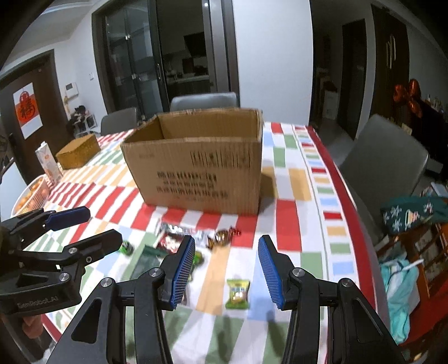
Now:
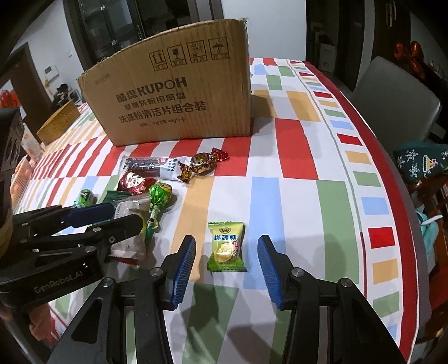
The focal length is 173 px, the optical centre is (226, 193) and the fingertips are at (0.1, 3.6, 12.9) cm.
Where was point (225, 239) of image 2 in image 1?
[238, 290]
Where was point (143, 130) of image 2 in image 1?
[175, 200]
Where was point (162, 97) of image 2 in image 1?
[195, 183]
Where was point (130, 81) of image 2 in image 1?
[171, 165]
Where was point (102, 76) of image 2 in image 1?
[146, 154]
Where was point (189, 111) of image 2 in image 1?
[215, 196]
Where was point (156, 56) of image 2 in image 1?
[196, 155]
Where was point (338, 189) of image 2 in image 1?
[315, 258]
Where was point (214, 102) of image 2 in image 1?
[234, 193]
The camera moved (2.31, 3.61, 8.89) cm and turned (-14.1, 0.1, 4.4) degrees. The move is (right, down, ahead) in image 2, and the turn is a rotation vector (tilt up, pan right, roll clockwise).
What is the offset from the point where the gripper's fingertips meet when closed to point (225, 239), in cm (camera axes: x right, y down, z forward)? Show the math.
Same point in image 1: (238, 290)
Lens distortion: too large to triangulate
Estimated depth ≈ 13.3 cm
Right of the camera ≈ -0.1 cm
Down from the camera ≈ 3.7 cm
From the fingertips = (right, down, depth) − fingertips = (-0.1, 3.7, 13.3) − (0.1, 3.6, 12.9) = (-0.2, 0.1, 0.4) cm
Between the fingers? yes
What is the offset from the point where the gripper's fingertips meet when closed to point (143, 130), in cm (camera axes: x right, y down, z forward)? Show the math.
Same point in image 1: (175, 200)
Lens distortion: too large to triangulate
Estimated depth ≈ 21.9 cm
Right of the camera ≈ -12.1 cm
Down from the camera ≈ -9.1 cm
From the fingertips = (right, down, depth) − fingertips = (-12.1, -9.1, 21.9) − (0.1, 3.6, 12.9) = (-12.2, -12.7, 9.0) cm
Between the fingers? no
